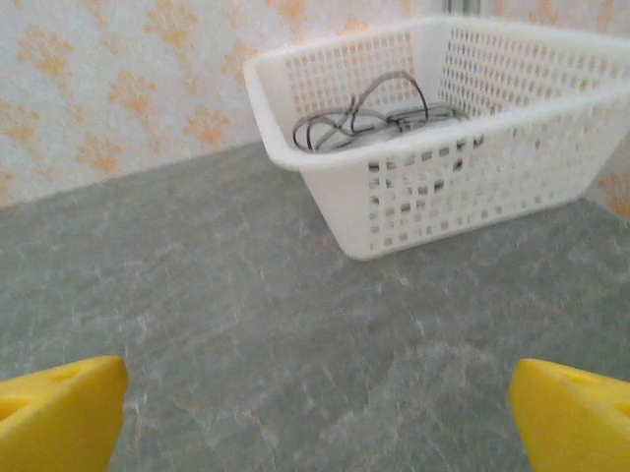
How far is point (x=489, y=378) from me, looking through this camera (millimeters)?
Close to 197 millimeters.
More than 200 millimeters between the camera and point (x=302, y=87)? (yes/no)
Yes.
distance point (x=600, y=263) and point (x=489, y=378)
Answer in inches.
I get 4.7 inches.
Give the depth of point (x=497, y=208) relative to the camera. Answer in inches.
Roughly 10.7 inches from the viewpoint.
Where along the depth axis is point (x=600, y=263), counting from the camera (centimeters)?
Close to 24.5 centimeters.
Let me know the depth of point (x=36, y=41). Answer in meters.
It's about 0.423 meters away.
